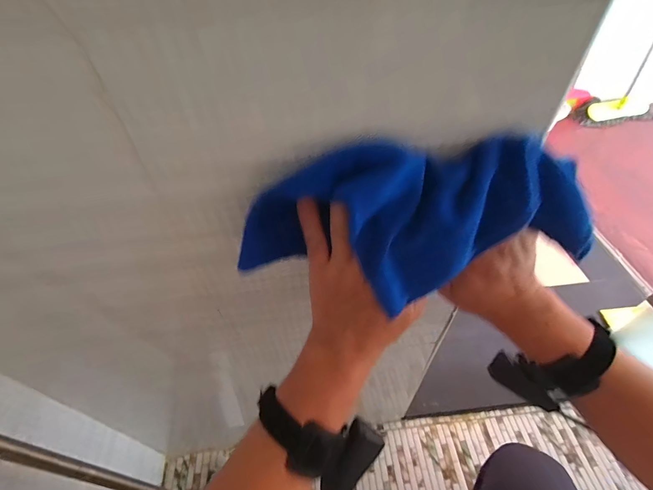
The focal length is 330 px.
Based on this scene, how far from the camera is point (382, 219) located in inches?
9.48

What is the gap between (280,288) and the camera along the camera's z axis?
1.197 feet

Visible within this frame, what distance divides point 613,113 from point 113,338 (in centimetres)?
248.9

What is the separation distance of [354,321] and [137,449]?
67.8 centimetres

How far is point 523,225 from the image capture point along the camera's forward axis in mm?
248

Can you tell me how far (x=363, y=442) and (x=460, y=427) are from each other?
2.205 ft

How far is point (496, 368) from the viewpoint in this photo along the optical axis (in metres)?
0.346

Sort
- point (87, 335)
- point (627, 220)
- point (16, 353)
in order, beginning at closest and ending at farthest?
point (16, 353) < point (87, 335) < point (627, 220)

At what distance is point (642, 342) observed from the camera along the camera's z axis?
2.578 ft

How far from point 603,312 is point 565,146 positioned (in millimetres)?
1141

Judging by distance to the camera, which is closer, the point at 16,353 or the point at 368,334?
the point at 368,334

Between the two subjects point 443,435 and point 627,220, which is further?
point 627,220

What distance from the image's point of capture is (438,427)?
0.813 metres

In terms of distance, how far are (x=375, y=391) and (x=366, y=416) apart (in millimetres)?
67

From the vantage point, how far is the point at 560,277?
4.002 ft

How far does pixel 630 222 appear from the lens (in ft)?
4.065

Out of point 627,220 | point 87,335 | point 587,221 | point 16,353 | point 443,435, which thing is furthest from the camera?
point 627,220

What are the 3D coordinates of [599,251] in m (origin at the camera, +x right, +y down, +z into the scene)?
(0.904, 0.022, 1.082)

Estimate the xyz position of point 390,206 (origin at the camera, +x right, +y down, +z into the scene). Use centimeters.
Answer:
(4.7, -2.8, 23.9)

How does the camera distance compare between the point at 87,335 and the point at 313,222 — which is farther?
the point at 87,335

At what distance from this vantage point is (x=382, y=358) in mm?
920

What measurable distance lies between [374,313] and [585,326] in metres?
0.208

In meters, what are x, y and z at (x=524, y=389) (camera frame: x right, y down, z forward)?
(0.206, 0.150, 0.338)
